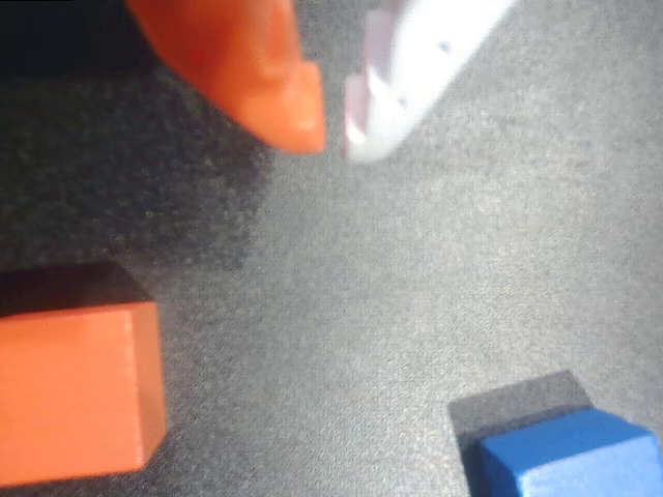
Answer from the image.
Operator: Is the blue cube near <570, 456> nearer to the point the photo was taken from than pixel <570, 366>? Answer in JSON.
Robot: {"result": true}
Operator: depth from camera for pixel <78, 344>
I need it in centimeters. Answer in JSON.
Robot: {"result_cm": 12.4}
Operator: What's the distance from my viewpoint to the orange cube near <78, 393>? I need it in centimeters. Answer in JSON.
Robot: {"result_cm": 12.3}
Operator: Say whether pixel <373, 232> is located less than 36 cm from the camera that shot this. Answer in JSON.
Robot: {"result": true}
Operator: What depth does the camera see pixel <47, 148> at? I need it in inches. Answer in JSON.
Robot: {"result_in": 5.6}
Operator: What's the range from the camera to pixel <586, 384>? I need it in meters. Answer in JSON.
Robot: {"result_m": 0.156}
